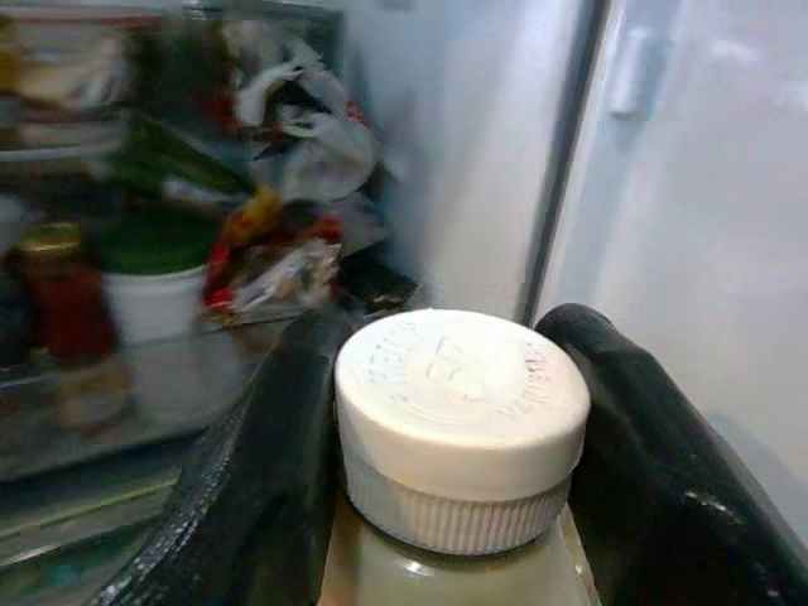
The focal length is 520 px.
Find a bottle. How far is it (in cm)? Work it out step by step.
Location: (463, 409)
Edge pixels: (343, 455), (574, 466)
Span in the image = sqrt((574 - 343)^2 + (466 - 455)^2) = 231 px
Physical span: about 3.1 cm
Depth = focal length * physical span / span in the image = 520 * 3.1 / 231 = 7.0 cm
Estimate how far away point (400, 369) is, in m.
0.07
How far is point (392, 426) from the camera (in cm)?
6.2
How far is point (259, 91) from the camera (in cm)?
39.3
